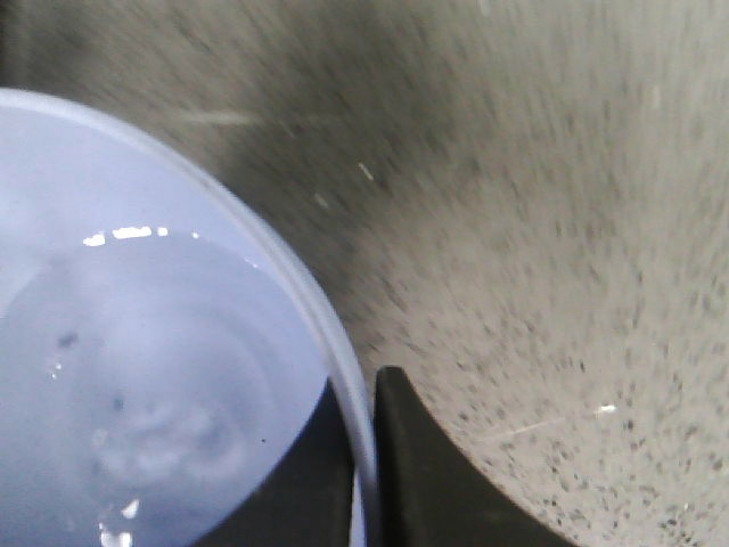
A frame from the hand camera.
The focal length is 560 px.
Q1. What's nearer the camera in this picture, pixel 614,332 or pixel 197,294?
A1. pixel 197,294

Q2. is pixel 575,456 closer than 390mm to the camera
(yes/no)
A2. yes

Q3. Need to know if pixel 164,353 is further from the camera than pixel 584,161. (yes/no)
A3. no

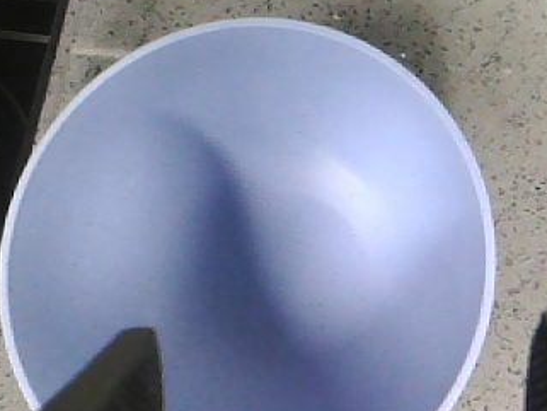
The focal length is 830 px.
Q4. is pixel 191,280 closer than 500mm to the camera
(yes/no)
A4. yes

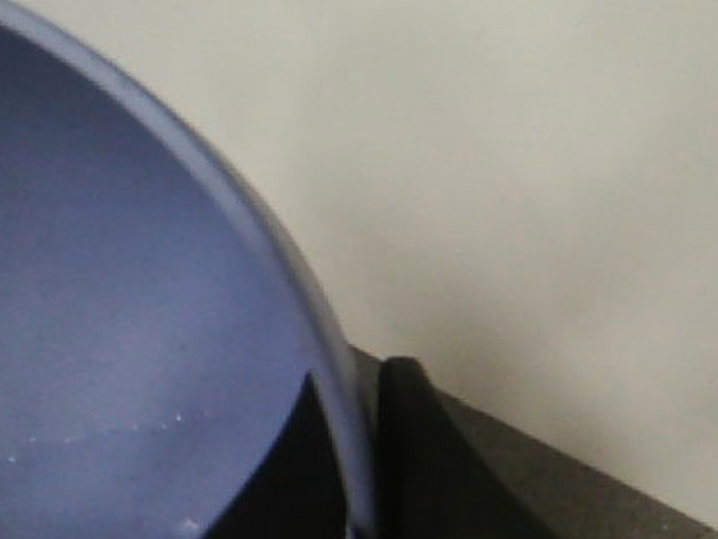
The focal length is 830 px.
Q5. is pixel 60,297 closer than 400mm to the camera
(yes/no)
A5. yes

